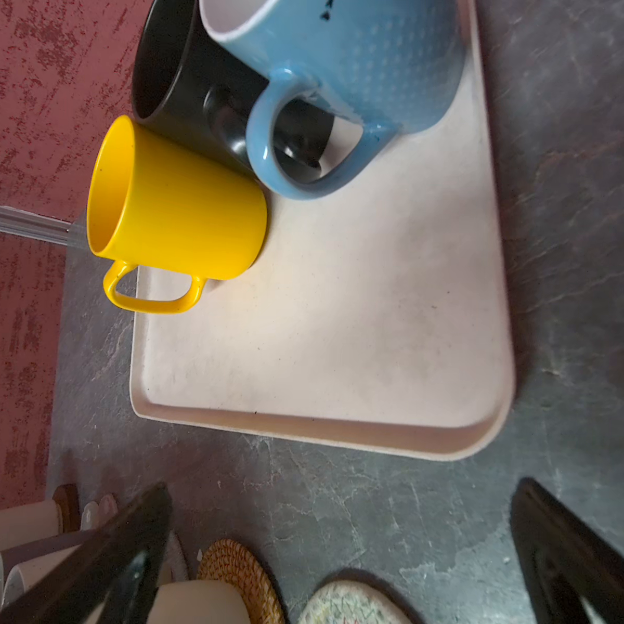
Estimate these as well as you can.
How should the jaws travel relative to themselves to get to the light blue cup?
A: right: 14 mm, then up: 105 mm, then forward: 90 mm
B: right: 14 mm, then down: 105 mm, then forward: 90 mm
A
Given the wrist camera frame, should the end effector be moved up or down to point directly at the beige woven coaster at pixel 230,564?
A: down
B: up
A
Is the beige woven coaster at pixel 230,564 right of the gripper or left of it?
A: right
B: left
B
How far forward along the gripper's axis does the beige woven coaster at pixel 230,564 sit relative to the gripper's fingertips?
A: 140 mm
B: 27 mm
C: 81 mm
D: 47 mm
C
